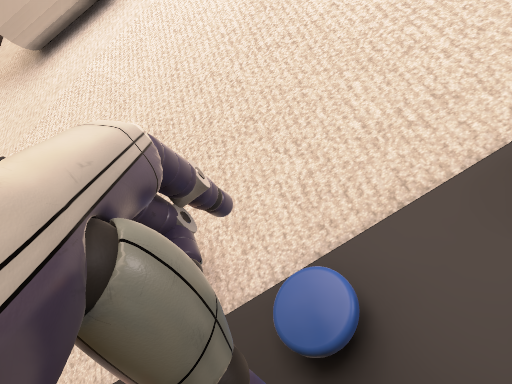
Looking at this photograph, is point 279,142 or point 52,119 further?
point 52,119

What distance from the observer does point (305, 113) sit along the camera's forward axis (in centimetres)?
36.4

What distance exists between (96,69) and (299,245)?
0.576 meters

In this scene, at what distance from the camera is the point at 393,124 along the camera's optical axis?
307mm

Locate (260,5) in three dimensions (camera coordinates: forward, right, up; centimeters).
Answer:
(51.2, 0.6, 24.8)

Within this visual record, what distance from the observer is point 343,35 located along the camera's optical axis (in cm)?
39.4

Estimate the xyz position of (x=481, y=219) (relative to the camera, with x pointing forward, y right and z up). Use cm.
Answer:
(22.5, 13.2, -1.6)

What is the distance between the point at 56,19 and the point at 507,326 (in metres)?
0.979

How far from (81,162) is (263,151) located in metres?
0.284

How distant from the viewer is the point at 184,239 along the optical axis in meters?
0.157

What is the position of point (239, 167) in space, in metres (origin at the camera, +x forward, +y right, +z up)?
(0.372, -0.016, 0.024)

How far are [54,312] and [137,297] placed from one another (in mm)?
18

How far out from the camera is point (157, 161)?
0.119 m

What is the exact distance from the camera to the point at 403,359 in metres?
0.209

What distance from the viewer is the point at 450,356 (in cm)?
19.9

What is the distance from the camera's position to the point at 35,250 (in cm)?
6.3

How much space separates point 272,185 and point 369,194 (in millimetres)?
88

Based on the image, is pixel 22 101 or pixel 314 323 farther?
pixel 22 101

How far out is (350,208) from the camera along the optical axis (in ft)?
0.944

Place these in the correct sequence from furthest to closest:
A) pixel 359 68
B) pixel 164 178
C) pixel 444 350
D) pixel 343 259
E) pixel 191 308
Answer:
1. pixel 359 68
2. pixel 343 259
3. pixel 444 350
4. pixel 164 178
5. pixel 191 308

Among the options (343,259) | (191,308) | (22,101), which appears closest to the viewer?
(191,308)

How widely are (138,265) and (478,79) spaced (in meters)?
0.300

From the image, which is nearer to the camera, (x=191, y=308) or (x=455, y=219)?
(x=191, y=308)
